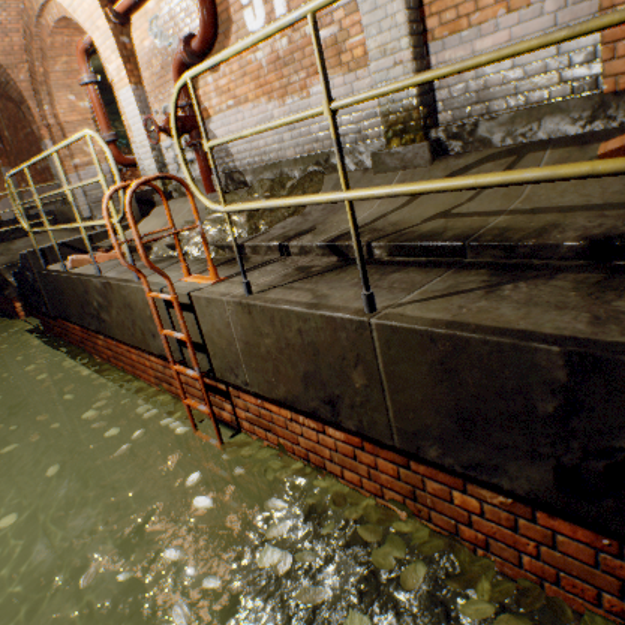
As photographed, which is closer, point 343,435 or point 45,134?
point 343,435

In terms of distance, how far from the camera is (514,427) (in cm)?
183

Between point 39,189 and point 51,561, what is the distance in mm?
9697

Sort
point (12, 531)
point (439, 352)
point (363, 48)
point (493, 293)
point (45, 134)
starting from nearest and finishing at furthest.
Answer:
point (439, 352), point (493, 293), point (363, 48), point (12, 531), point (45, 134)

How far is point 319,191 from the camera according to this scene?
4.79 m

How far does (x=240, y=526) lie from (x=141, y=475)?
2913 mm

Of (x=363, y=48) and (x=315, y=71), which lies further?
(x=315, y=71)

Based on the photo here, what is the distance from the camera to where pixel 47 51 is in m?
9.45

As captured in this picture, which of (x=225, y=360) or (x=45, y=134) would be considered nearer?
(x=225, y=360)

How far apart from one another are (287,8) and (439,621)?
17.3 ft

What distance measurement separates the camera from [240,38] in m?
5.33

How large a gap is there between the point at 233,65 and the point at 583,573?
5775 millimetres

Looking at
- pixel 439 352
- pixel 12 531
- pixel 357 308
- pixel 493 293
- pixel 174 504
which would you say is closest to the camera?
pixel 439 352

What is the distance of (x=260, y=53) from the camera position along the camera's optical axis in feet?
17.1

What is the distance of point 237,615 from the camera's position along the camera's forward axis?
5.90 metres

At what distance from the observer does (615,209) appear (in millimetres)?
2447

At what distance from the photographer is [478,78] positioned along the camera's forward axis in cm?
365

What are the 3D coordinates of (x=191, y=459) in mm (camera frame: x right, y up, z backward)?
(-1262, -1511, -5053)

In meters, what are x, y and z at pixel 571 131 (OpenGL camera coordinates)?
(1.79, 1.26, -3.26)

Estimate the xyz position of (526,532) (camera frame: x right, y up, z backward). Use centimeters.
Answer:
(91, -93, -209)

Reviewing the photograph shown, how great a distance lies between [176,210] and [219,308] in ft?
14.6

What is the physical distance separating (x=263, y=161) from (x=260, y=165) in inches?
4.2

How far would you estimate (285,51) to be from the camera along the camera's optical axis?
4.93m
